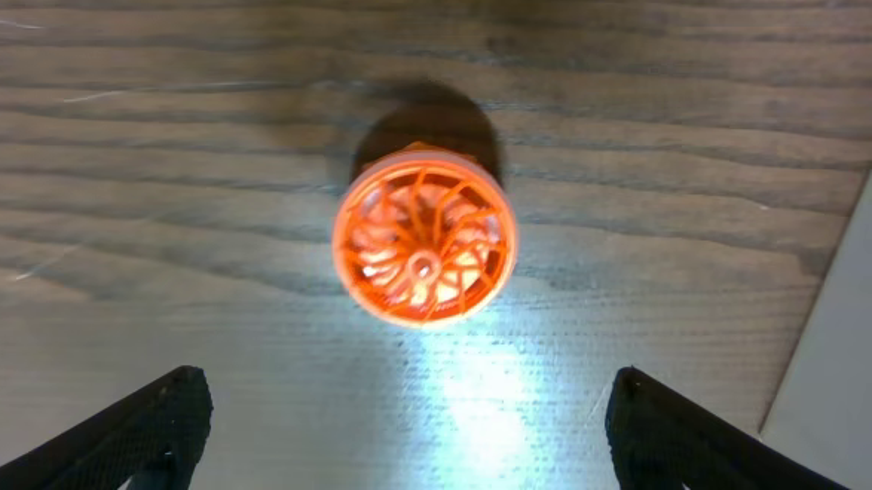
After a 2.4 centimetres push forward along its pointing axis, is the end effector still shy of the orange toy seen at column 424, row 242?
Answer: yes
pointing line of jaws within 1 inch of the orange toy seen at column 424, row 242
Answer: yes
